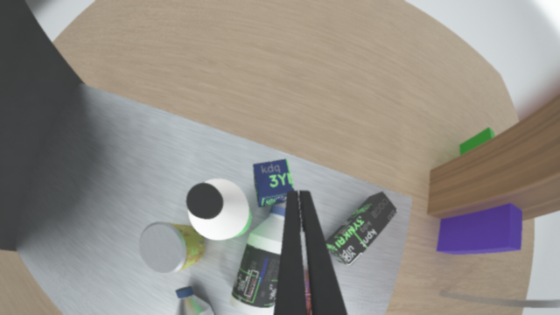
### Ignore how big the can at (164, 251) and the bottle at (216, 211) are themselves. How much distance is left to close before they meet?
~31 mm

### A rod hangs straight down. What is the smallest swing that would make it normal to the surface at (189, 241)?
~90°

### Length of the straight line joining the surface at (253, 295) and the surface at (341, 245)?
~157 mm

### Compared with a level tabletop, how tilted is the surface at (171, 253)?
~0°

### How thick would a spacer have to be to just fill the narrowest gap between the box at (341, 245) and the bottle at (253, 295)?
~63 mm

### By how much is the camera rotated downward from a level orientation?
~69°

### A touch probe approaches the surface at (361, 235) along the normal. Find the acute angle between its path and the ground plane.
~90°

